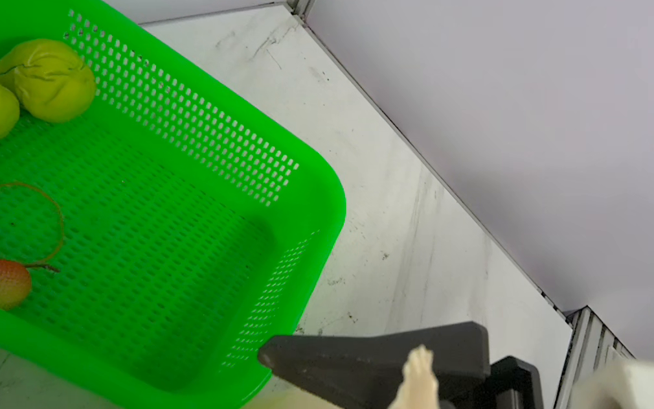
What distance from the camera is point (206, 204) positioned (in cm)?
51.3

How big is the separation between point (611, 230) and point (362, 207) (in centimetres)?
40.0

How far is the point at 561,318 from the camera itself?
660 mm

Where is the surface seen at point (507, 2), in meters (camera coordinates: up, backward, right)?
(0.274, -0.579, 0.260)

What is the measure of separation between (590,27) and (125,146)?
22.77 inches

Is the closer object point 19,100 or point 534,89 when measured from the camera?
point 19,100

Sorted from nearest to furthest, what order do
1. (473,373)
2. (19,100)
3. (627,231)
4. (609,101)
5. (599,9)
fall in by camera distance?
1. (473,373)
2. (19,100)
3. (599,9)
4. (609,101)
5. (627,231)

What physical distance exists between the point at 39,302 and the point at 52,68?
0.616ft

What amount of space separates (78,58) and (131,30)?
5.5 centimetres

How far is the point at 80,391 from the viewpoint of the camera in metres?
0.394

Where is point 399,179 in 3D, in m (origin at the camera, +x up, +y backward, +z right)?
(0.037, -0.668, 0.115)

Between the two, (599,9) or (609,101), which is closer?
(599,9)

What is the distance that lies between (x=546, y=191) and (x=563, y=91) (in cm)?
15.8

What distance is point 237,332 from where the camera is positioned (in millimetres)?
444

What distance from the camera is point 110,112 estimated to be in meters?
0.511

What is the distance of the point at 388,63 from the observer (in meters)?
0.746

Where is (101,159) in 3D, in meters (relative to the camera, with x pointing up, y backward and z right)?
(0.043, -0.490, -0.210)

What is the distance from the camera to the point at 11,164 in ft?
1.491

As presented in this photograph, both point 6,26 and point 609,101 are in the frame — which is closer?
point 6,26

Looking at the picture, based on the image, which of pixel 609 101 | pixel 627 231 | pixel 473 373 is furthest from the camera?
pixel 627 231

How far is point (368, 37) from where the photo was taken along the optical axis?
749mm

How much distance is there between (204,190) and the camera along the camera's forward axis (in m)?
0.520

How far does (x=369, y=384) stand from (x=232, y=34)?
1.976 feet
